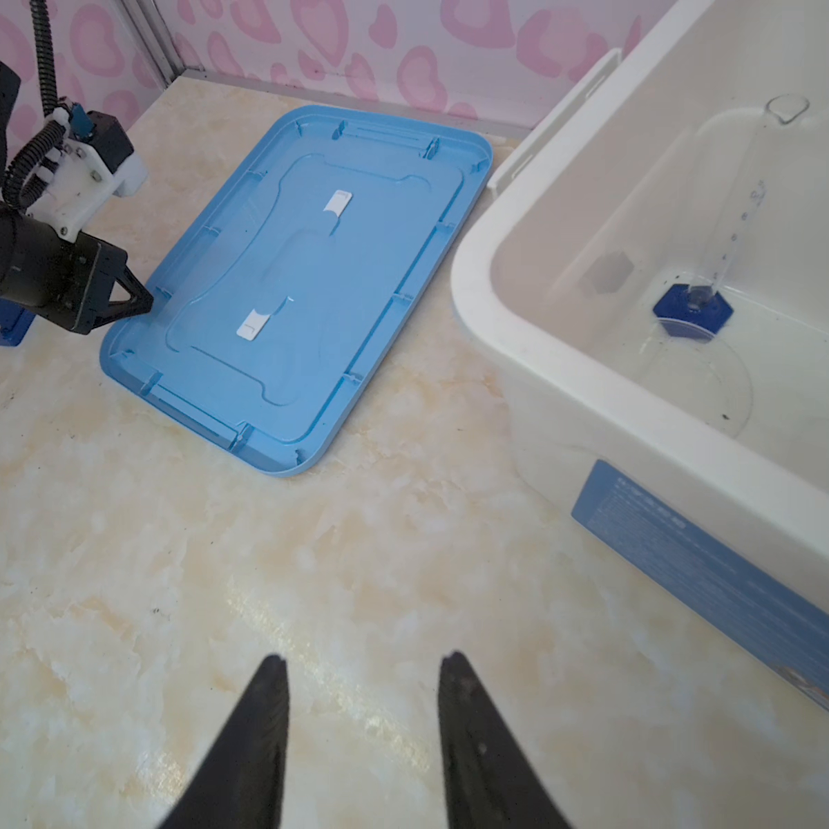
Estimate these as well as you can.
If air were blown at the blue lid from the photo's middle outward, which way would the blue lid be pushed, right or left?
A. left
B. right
A.
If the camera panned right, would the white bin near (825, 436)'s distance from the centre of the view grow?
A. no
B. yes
A.
